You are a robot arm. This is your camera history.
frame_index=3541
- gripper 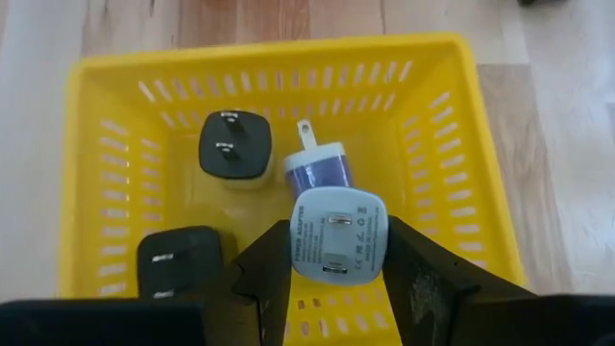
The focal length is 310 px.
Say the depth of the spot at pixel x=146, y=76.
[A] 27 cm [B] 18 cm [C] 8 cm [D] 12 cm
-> [D] 12 cm
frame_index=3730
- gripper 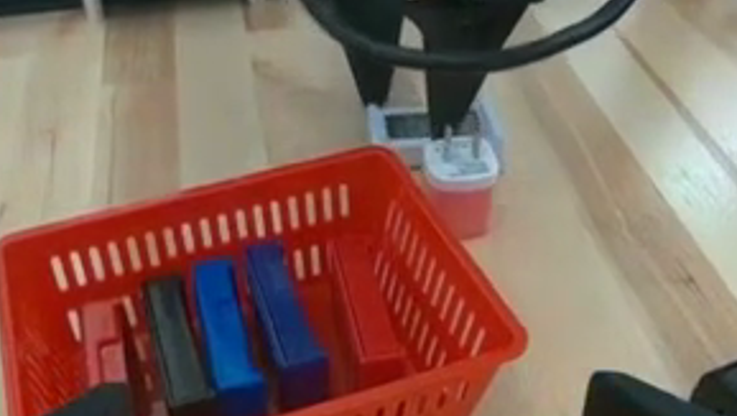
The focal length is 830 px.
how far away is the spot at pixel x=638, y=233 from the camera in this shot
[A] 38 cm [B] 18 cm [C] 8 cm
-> [A] 38 cm
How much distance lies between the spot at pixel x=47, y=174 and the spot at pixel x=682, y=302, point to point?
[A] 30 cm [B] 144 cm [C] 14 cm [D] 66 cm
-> [A] 30 cm
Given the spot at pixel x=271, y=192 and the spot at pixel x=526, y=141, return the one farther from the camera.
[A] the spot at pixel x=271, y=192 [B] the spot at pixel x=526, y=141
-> [B] the spot at pixel x=526, y=141
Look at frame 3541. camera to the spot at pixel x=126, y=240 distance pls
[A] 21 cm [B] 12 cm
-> [B] 12 cm
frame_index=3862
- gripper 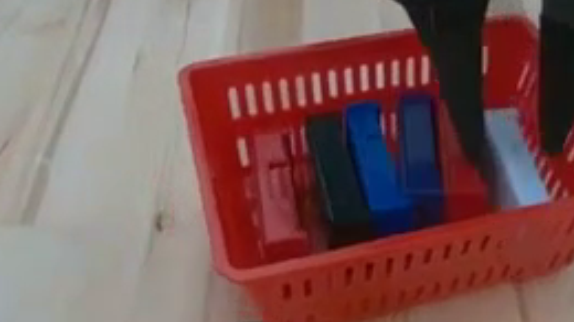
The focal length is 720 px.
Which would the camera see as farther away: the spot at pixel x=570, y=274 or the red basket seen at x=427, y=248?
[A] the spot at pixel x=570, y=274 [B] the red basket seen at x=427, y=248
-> [A] the spot at pixel x=570, y=274
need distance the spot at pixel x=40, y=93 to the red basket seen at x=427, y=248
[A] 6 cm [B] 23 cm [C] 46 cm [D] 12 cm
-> [B] 23 cm
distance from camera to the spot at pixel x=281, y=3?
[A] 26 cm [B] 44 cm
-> [B] 44 cm
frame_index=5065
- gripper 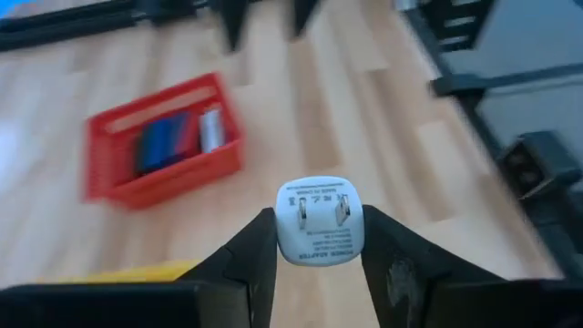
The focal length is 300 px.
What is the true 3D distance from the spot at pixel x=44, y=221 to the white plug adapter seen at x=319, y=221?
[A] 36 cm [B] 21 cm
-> [A] 36 cm
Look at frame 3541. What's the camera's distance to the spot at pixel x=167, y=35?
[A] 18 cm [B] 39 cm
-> [A] 18 cm
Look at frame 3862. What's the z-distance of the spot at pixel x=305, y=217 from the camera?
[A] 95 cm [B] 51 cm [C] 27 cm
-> [C] 27 cm
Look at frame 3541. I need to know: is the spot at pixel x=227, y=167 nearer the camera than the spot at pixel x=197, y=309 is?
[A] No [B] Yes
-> [A] No
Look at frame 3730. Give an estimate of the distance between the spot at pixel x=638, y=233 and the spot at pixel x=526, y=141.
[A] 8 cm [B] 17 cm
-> [A] 8 cm
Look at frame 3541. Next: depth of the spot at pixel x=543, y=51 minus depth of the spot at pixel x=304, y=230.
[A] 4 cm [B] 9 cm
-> [B] 9 cm
